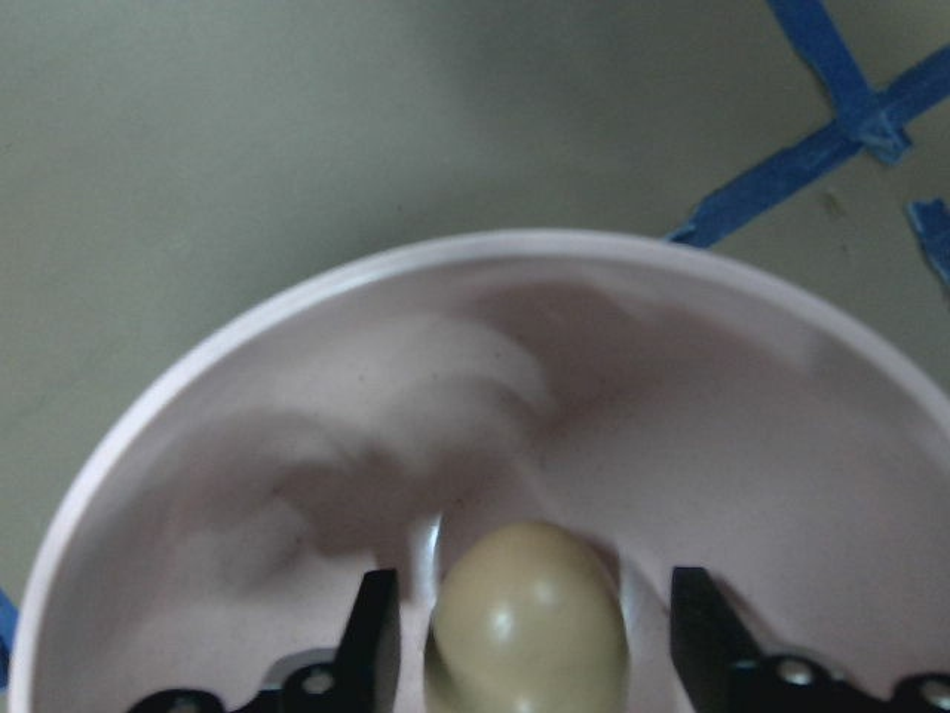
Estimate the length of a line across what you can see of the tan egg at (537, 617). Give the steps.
Actual span ≈ 3.8 cm
Edge pixels: (432, 617), (622, 617)
Apparent span = 622 − 432 = 190 px
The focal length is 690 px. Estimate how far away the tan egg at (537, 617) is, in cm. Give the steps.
Depth = focal length × actual span ÷ apparent span = 690 × 3.8 ÷ 190 = 13.8 cm
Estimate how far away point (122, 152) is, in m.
0.154
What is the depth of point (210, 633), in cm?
13.2
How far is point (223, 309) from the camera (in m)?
0.159
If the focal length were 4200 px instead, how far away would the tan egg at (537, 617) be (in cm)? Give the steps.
Depth = focal length × actual span ÷ apparent span = 4200 × 3.8 ÷ 190 = 84.0 cm
